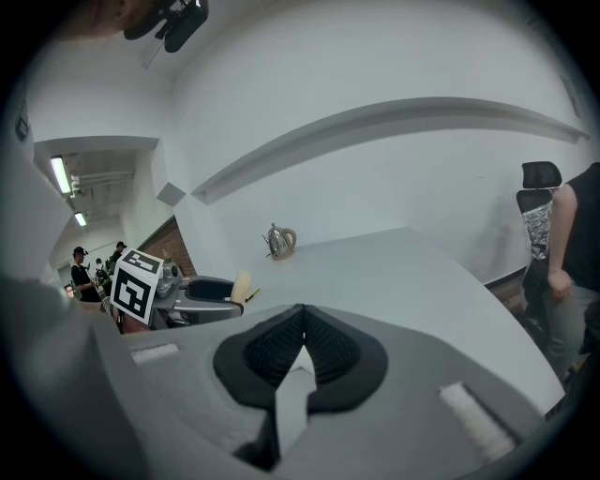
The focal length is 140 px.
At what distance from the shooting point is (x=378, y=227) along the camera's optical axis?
84.2cm

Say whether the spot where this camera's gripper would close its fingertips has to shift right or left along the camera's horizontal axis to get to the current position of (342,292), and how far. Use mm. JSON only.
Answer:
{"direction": "right", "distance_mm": 130}

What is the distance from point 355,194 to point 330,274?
534mm

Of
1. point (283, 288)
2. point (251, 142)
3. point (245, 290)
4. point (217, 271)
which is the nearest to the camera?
point (245, 290)

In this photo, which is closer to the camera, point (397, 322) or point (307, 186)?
point (397, 322)

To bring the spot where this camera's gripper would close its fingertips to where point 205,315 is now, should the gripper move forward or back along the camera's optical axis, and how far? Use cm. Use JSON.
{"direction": "forward", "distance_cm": 4.8}

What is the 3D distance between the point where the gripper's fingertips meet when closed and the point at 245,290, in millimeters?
130

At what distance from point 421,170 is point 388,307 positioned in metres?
0.829

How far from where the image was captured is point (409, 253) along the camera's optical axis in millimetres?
500

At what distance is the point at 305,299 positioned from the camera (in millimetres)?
447

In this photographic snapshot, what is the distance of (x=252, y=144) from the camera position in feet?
2.487

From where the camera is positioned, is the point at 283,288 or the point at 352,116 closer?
the point at 283,288

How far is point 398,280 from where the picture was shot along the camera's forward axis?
0.382 meters

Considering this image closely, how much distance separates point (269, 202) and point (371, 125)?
2.750ft

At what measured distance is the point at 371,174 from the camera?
758 mm

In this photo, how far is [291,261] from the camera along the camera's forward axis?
0.811m

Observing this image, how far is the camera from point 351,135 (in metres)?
0.718

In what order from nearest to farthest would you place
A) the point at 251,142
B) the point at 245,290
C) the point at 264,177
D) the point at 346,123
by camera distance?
the point at 245,290 → the point at 346,123 → the point at 251,142 → the point at 264,177

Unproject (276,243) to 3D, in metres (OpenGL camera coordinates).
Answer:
(-0.179, -0.041, -0.900)

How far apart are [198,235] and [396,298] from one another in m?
1.450

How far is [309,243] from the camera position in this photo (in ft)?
3.331

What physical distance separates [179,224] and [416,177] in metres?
2.032

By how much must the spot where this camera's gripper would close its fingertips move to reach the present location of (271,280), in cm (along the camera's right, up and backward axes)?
(-14.6, -15.3, -53.5)

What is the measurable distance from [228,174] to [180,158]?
0.558 meters

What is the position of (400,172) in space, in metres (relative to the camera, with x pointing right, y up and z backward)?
(0.569, 0.383, -0.700)

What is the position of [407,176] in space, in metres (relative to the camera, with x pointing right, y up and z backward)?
(0.611, 0.357, -0.696)

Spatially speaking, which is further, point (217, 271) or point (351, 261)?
point (217, 271)
